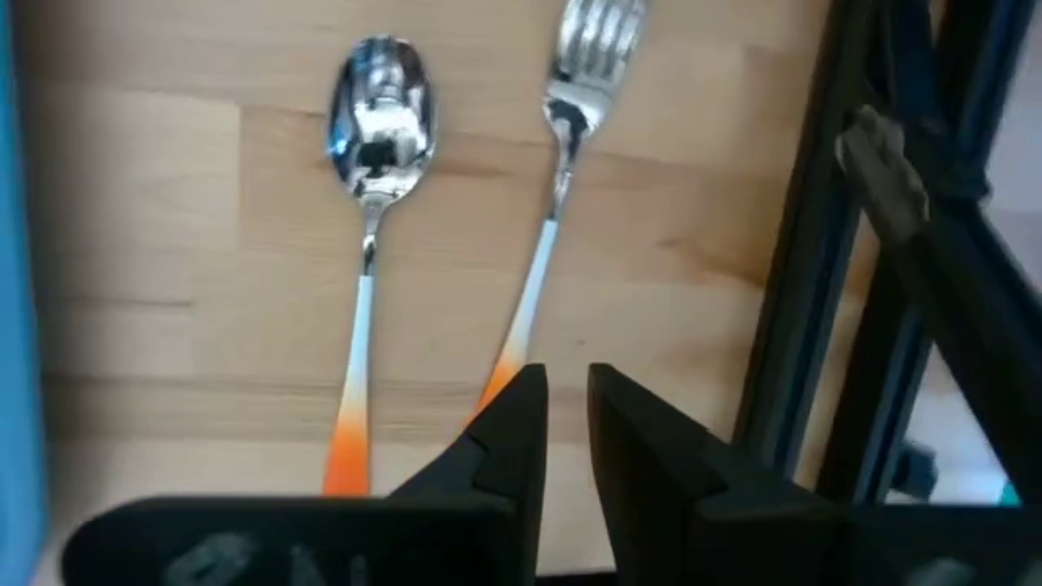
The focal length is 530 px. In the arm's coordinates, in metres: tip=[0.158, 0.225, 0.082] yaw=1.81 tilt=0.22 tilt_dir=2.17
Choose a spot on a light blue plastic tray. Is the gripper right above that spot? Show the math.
Light blue plastic tray: pixel (23, 498)
Spot straight below the gripper: (498, 276)
Gap right in the image ≈ -0.145 m
Gap up in the image ≈ -0.051 m
Image right, in the arm's axes = (cos(yaw), sin(yaw)) = (cos(1.81), sin(1.81)) = (-0.237, 0.972)
Image up, in the arm's axes = (-sin(yaw), cos(yaw)) = (-0.972, -0.237)
Move = gap right * image right + gap up * image up = -0.145 * (-0.237, 0.972) + (-0.051) * (-0.972, -0.237) = (0.084, -0.129) m
Goal = tip + move = (0.158, 0.225) + (0.084, -0.129) = (0.242, 0.096) m
Length of the move = sqrt(0.084^2 + (-0.129)^2) = 0.154 m
Lined up (within 0.02 m)? 0.154 >= 0.02, so no
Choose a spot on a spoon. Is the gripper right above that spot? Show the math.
Spoon: pixel (381, 129)
Spot straight below the gripper: (498, 276)
Gap right in the image ≈ -0.038 m
Gap up in the image ≈ 0.051 m
Image right, in the arm's axes = (cos(yaw), sin(yaw)) = (cos(1.81), sin(1.81)) = (-0.237, 0.972)
Image up, in the arm's axes = (-sin(yaw), cos(yaw)) = (-0.972, -0.237)
Move = gap right * image right + gap up * image up = -0.038 * (-0.237, 0.972) + 0.051 * (-0.972, -0.237) = (-0.041, -0.049) m
Goal = tip + move = (0.158, 0.225) + (-0.041, -0.049) = (0.117, 0.176) m
Length of the move = sqrt((-0.041)^2 + (-0.049)^2) = 0.064 m
Lined up (within 0.02 m)? 0.064 >= 0.02, so no
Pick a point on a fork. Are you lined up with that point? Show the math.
Fork: pixel (583, 104)
Spot straight below the gripper: (498, 276)
Gap right in the image ≈ 0.032 m
Gap up in the image ≈ 0.060 m
Image right, in the arm's axes = (cos(yaw), sin(yaw)) = (cos(1.81), sin(1.81)) = (-0.237, 0.972)
Image up, in the arm's axes = (-sin(yaw), cos(yaw)) = (-0.972, -0.237)
Move = gap right * image right + gap up * image up = 0.032 * (-0.237, 0.972) + 0.060 * (-0.972, -0.237) = (-0.066, 0.017) m
Goal = tip + move = (0.158, 0.225) + (-0.066, 0.017) = (0.092, 0.242) m
Length of the move = sqrt((-0.066)^2 + 0.017^2) = 0.068 m
Lined up (within 0.02 m)? 0.068 >= 0.02, so no
